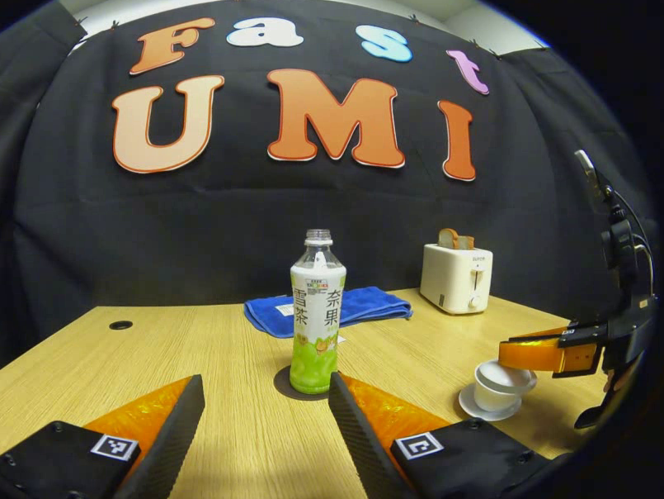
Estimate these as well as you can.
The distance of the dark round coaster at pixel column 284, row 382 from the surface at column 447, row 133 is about 88 centimetres.
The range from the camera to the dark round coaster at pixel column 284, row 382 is 31 centimetres.
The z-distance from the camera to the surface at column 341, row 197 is 67 centimetres.
